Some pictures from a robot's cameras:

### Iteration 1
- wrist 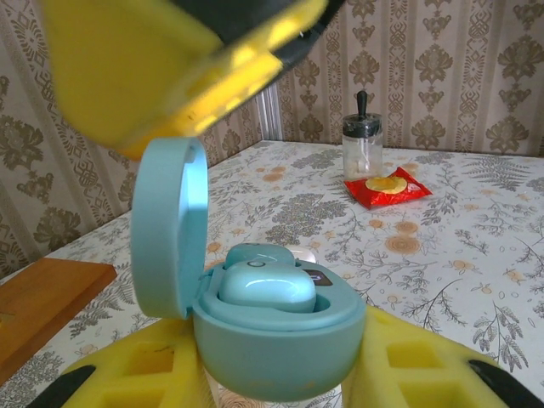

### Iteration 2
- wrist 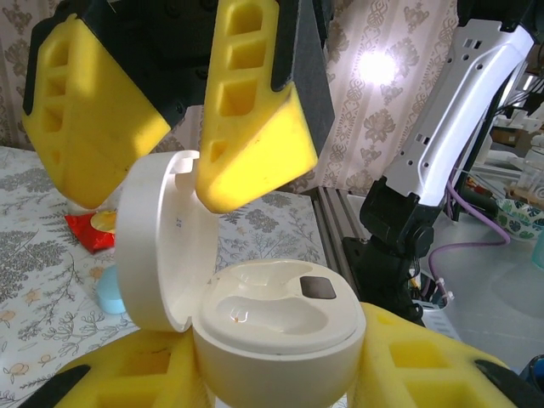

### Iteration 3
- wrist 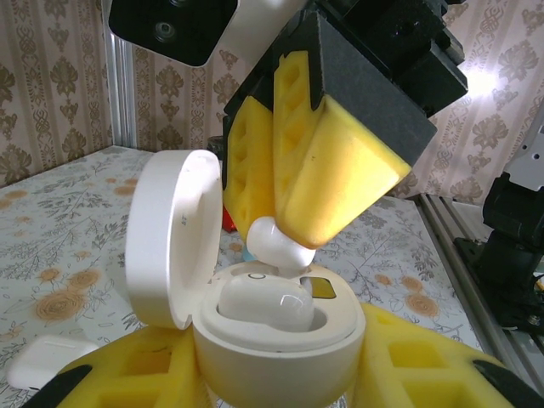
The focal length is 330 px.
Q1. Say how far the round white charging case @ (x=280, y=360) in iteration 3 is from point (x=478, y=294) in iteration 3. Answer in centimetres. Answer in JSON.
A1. {"estimate_cm": 46}

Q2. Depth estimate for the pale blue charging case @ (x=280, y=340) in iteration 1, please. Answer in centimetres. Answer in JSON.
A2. {"estimate_cm": 6}

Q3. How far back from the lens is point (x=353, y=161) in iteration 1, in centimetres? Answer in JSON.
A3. {"estimate_cm": 54}

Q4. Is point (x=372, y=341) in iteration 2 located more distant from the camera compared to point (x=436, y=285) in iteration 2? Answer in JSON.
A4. {"estimate": false}

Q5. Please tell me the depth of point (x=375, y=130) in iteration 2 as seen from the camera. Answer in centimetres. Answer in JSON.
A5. {"estimate_cm": 70}

